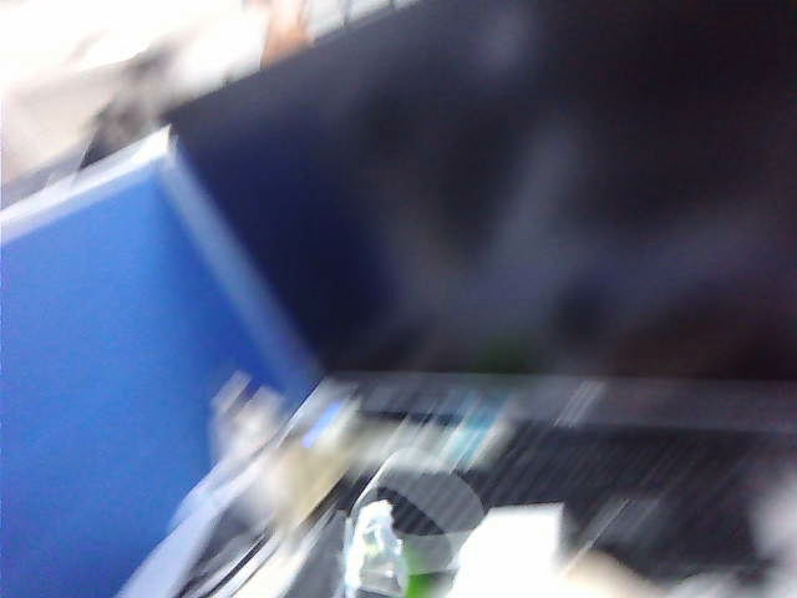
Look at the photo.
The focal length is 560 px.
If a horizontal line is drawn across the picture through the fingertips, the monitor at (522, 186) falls above it.
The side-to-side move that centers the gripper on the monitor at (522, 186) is 3.2 inches to the right.
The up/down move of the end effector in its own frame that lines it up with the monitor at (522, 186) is 2.2 inches down.
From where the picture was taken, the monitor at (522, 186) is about 15.1 inches away.
